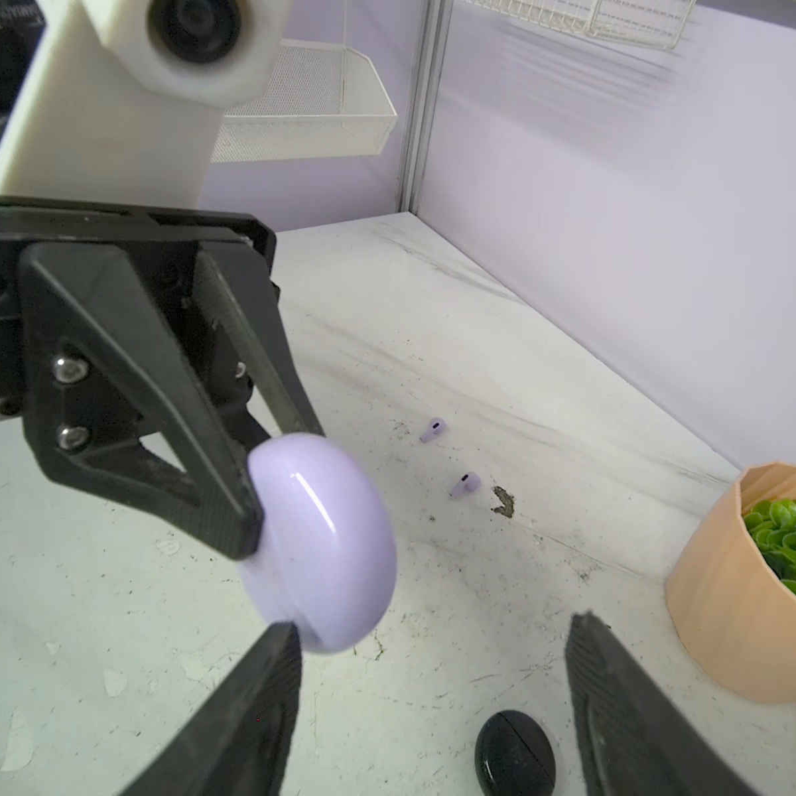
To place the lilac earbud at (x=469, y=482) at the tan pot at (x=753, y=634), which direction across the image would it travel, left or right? right
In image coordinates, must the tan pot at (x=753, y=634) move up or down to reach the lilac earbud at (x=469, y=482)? up
